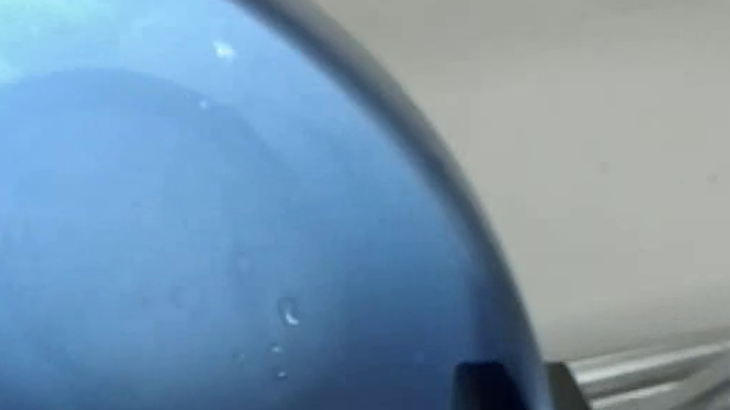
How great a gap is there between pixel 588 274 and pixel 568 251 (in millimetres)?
18

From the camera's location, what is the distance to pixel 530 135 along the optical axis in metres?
0.531

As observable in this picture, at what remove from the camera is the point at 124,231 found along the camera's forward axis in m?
0.194

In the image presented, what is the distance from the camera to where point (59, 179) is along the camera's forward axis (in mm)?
189

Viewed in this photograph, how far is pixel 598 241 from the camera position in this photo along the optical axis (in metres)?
0.551

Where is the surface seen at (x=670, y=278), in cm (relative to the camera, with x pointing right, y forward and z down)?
(16.6, 56.9, 4.1)

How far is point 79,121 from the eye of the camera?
0.183 m

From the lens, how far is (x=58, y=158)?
18.7cm

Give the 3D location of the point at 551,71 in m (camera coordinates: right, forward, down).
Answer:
(0.092, 0.528, -0.065)

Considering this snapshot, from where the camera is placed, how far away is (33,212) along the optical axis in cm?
19.2

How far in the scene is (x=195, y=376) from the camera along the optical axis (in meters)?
0.207

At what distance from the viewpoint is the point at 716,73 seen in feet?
1.809

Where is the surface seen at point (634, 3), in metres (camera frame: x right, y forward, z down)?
(0.133, 0.531, -0.098)

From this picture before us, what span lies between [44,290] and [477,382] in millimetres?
91
